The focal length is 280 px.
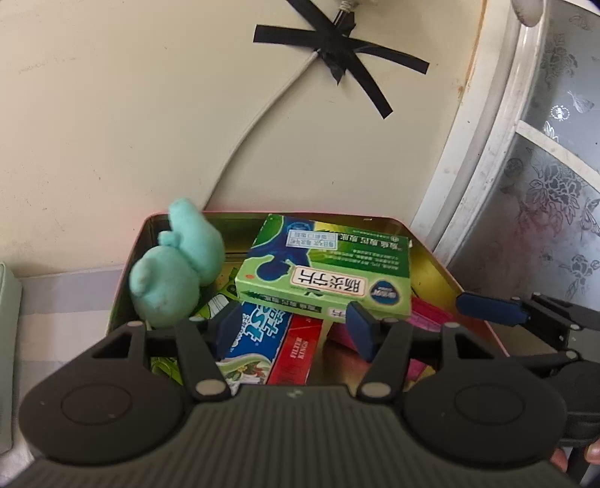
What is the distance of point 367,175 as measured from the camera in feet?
1.219

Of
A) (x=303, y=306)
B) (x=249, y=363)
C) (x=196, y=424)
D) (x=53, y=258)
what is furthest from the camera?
(x=53, y=258)

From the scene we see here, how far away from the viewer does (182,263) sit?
224mm

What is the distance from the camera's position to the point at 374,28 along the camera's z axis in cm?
23.6

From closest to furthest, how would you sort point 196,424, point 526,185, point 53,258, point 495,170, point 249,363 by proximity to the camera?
point 196,424 → point 249,363 → point 53,258 → point 526,185 → point 495,170

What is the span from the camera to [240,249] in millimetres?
324

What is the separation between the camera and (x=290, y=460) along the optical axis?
1.60 inches

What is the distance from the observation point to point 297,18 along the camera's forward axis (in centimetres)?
20.5

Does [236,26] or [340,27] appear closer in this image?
[236,26]

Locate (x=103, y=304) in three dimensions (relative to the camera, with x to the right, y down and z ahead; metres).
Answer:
(-0.196, 0.064, 0.238)

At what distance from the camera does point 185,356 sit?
0.073 metres

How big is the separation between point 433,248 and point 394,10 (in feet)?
1.384

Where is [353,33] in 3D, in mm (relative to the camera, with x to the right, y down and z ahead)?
(65, -222, 234)

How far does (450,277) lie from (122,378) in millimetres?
292

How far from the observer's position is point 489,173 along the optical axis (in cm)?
37.1

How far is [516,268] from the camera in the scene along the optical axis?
357 mm

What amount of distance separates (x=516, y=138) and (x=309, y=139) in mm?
342

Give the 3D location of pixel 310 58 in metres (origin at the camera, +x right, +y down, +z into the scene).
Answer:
(0.017, -0.182, 0.236)

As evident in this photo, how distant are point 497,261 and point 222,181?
453 mm

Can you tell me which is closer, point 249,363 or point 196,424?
point 196,424

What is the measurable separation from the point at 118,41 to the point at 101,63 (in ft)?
0.078

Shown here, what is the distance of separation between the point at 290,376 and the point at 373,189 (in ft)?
1.001

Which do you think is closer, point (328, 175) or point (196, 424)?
point (196, 424)
